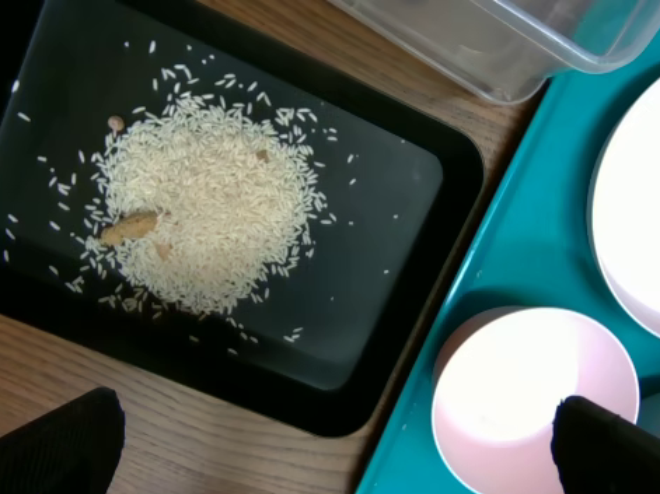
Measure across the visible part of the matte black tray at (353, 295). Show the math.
True size ~ 19.0 cm
Edge pixels: (119, 357), (246, 28)
Apparent size = sqrt((246 - 119)**2 + (357 - 28)**2) = 353 px
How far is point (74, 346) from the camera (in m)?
0.281
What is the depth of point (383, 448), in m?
0.295
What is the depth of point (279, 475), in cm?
30.4
